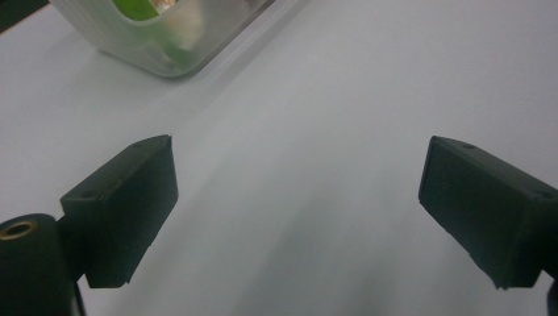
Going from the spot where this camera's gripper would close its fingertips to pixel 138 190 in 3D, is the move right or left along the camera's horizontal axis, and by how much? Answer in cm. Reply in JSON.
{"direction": "left", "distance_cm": 4.2}

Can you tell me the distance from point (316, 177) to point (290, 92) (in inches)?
2.62

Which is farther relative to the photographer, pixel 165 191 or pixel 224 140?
pixel 224 140

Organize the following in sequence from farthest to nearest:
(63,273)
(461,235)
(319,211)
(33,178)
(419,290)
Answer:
(33,178) → (319,211) → (419,290) → (461,235) → (63,273)

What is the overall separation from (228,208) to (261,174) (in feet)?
0.084

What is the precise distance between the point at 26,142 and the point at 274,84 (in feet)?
0.605

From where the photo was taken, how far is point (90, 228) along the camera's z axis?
6.3cm

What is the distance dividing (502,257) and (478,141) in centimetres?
10.0

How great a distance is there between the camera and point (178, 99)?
8.04 inches

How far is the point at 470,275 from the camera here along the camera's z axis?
0.376 ft

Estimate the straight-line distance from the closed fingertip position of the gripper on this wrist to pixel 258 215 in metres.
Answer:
0.052

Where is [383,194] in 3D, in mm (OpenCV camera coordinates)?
(51, 18, 140)

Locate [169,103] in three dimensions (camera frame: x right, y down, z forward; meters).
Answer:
(-0.079, -0.039, 0.204)

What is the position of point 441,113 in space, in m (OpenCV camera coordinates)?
(0.092, -0.025, 0.161)

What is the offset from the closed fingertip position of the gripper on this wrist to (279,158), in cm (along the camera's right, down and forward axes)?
(-0.4, 0.5, 5.4)

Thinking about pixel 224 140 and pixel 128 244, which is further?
pixel 224 140

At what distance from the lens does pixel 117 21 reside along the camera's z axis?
0.566 ft

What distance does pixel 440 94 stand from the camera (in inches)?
6.64

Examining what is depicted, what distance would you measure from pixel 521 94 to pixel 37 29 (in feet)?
1.435

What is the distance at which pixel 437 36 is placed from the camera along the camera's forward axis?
198mm

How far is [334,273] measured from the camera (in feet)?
0.405

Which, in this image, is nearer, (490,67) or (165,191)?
(165,191)

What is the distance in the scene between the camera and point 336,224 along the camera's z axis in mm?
135

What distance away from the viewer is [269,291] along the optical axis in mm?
124

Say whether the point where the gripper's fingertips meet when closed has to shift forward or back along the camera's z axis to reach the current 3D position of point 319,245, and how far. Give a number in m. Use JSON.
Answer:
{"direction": "forward", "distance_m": 0.023}

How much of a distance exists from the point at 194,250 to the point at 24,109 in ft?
0.673

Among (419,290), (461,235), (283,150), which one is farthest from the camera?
(283,150)
